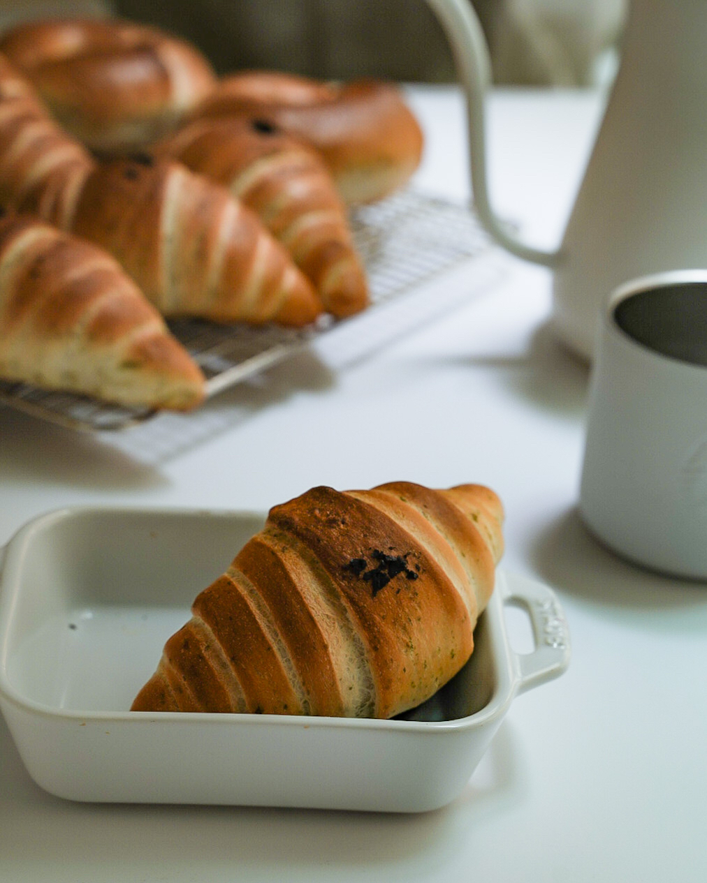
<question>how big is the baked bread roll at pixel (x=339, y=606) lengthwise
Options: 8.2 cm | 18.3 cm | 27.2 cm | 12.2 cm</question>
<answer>12.2 cm</answer>
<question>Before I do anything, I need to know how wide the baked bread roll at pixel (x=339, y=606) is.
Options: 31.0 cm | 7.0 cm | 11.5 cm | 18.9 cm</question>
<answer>7.0 cm</answer>
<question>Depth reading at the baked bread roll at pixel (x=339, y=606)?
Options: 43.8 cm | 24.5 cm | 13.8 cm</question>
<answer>43.8 cm</answer>
